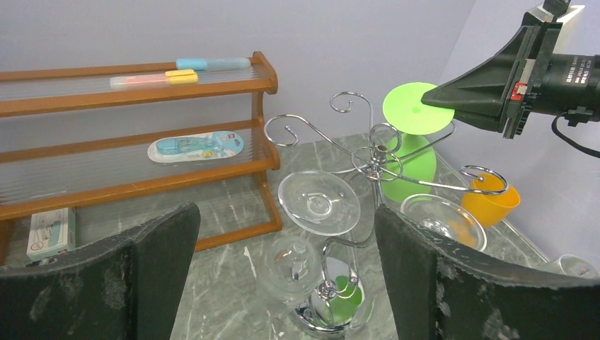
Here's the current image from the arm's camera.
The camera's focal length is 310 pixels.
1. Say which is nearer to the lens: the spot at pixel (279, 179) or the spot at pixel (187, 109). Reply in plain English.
The spot at pixel (187, 109) sits closer.
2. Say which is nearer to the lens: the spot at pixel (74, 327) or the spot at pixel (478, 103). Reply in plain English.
The spot at pixel (74, 327) sits closer.
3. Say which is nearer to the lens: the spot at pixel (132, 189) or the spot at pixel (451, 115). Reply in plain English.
The spot at pixel (451, 115) sits closer.
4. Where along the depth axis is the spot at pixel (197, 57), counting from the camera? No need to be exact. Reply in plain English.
The spot at pixel (197, 57) sits about 60 cm away.
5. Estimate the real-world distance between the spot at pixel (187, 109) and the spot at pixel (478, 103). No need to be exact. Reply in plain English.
Best guess: 52 cm.
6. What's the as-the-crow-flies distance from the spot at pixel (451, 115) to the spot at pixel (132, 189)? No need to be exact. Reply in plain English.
45 cm
